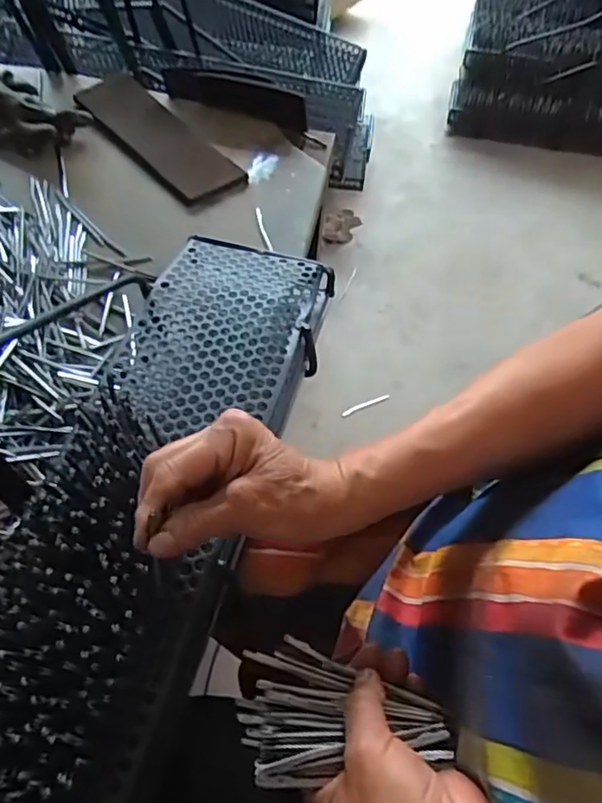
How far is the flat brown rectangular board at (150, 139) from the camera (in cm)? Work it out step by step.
Endpoints: (93, 84), (222, 192)
True size ≈ 21.4 cm
Size in the image = √((222 - 93)² + (192 - 84)²) = 168 px
Focal length ≈ 590 px
Distance from the camera = focal length · true size / size in the image = 590 · 21.4 / 168 = 75.2 cm
